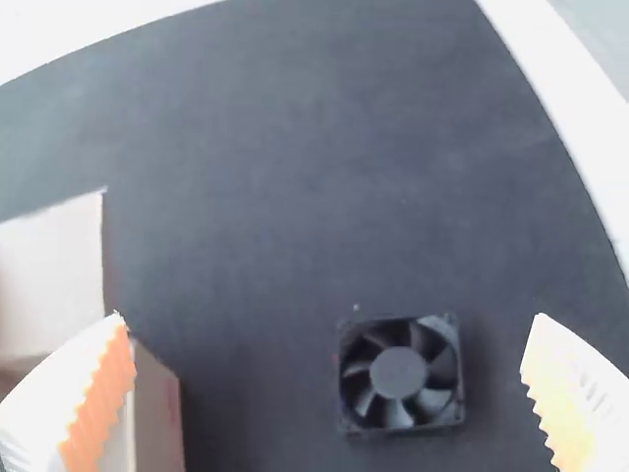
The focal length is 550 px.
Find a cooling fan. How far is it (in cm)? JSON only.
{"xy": [402, 374], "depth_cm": 38.9}
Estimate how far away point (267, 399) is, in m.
0.430
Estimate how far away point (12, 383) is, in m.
0.423
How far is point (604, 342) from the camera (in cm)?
39.3
